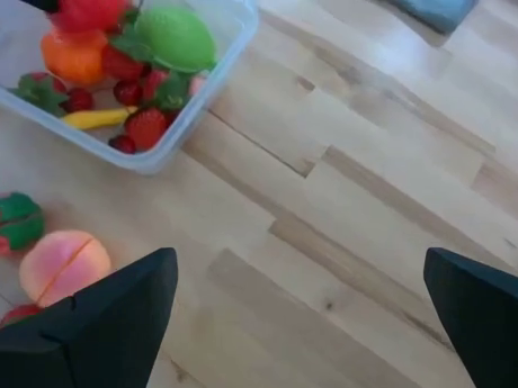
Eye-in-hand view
From the tips of the fingers, how far forward along the approach axis is the peach ball at column 68, row 263? Roughly is fine.
106mm
How far am I from the green ball at column 172, row 29, measured at the fingertips? Roughly is fine.
259mm
To center the peach ball at column 68, row 263 on the gripper's axis, what sideways and vertical motion is required? Roughly is fine.
Left by 143mm and down by 63mm
What translation of the gripper, in its own frame, lands the fingertips on the strawberry at column 145, row 124? Roughly is fine.
Left by 113mm, up by 11mm and forward by 193mm
